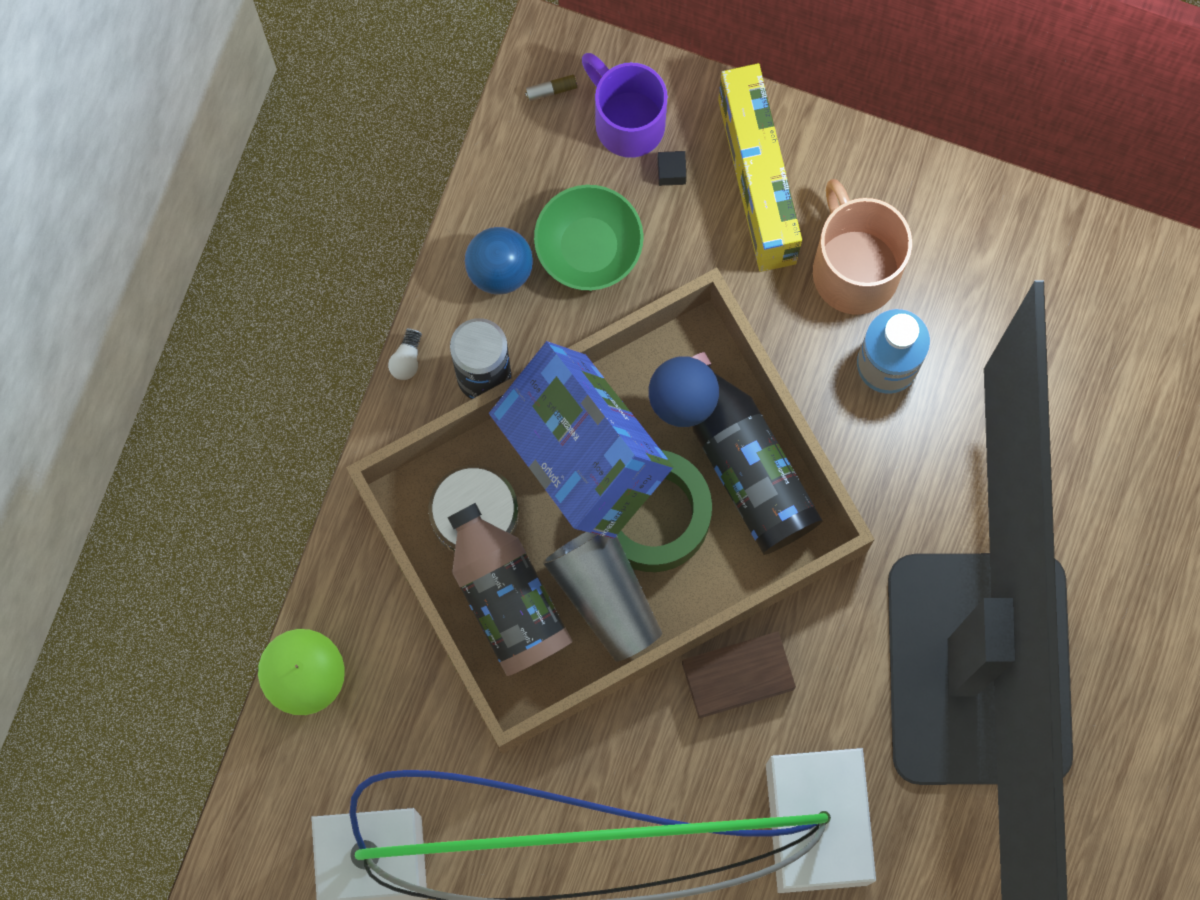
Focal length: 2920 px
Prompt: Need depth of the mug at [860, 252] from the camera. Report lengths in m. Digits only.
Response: 2.86

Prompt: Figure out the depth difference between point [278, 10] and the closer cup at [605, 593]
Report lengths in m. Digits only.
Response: 0.85

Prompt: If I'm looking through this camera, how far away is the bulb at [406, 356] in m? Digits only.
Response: 2.81

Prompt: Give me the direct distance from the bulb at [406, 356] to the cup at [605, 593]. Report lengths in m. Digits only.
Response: 0.31

